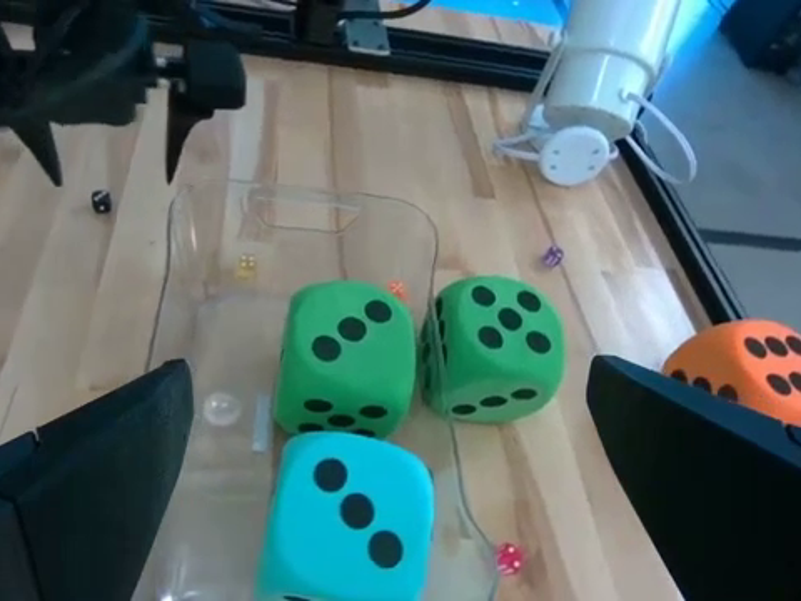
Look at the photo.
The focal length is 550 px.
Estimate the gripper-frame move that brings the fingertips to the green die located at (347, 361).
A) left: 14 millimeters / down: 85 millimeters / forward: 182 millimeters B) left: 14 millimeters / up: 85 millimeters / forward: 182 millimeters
A)
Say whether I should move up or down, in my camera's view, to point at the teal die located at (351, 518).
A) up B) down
B)
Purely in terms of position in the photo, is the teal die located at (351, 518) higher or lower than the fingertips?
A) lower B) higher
A)
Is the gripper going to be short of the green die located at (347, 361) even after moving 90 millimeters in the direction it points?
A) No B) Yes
B)
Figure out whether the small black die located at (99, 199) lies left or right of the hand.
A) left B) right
A)
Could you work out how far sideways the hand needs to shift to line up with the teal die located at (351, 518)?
left: 12 millimeters
